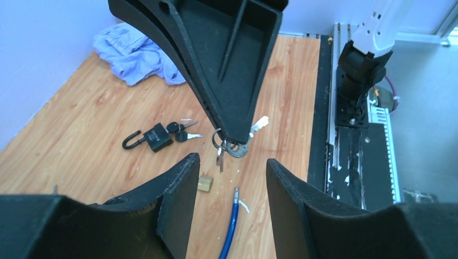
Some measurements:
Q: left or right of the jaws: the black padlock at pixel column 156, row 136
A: left
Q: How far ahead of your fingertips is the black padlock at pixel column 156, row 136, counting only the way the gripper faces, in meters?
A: 0.239 m
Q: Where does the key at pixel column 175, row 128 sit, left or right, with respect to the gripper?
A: left
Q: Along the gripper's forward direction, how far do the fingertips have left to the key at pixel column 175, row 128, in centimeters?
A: 26.3 cm
